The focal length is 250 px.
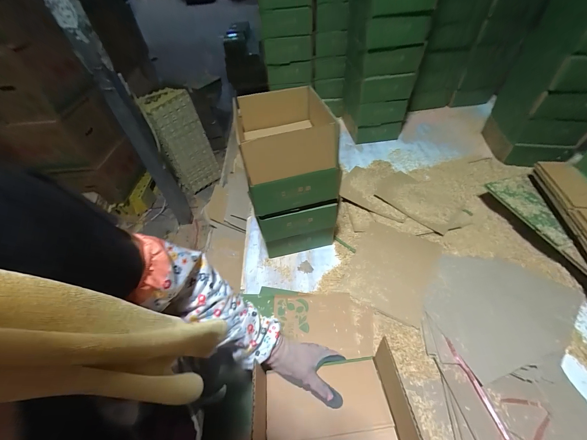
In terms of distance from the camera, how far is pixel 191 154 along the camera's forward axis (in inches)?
66.49

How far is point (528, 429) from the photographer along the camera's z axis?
430 millimetres

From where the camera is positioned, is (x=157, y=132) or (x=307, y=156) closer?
(x=307, y=156)

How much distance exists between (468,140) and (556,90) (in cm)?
32.5

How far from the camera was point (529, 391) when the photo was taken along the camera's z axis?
0.465m

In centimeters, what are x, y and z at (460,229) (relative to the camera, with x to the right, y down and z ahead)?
(47.8, 2.8, 72.2)

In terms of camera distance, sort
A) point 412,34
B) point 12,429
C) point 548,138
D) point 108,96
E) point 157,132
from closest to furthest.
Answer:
point 12,429 < point 412,34 < point 548,138 < point 108,96 < point 157,132

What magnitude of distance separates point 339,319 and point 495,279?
0.396m

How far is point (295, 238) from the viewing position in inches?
26.03

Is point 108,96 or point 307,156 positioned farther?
point 108,96

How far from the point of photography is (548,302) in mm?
572

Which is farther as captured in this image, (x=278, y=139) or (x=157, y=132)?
(x=157, y=132)

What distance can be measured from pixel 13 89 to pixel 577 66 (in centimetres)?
213.8

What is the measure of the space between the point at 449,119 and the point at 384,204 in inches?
26.52

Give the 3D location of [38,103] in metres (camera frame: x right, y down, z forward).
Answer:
(-1.271, -0.583, 1.255)

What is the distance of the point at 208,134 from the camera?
2.033 meters

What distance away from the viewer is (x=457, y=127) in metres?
1.072

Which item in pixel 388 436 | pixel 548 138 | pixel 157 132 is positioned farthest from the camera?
pixel 157 132

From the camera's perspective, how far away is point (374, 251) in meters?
0.668

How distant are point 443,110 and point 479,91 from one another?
0.487 feet

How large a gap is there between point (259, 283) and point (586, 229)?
2.530 ft

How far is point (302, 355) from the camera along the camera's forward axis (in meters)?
0.419

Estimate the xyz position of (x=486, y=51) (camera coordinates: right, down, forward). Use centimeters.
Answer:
(75.3, -66.1, 98.2)
